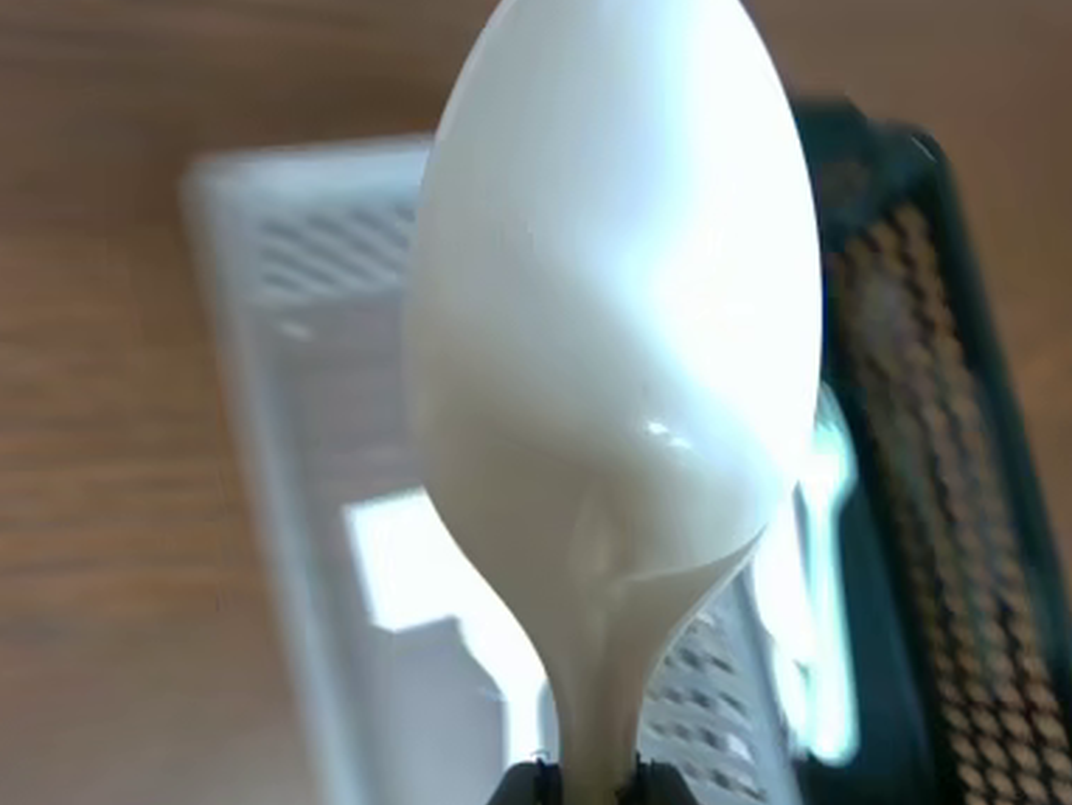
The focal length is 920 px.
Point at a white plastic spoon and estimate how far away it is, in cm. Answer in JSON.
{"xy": [615, 239], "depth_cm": 7.7}
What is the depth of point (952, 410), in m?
0.340
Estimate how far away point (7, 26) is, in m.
0.312
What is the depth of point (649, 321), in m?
0.078
